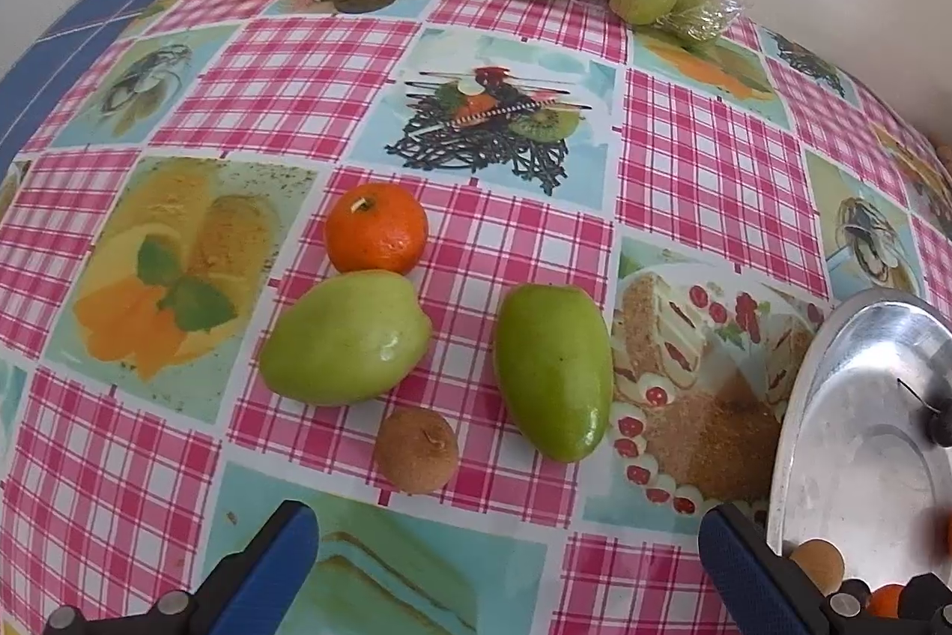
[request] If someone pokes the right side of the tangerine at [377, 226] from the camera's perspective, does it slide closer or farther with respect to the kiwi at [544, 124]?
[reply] farther
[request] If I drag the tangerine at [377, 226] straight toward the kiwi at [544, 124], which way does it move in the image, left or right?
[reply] right
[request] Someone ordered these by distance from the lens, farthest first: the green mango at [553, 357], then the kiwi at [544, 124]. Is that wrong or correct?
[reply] wrong
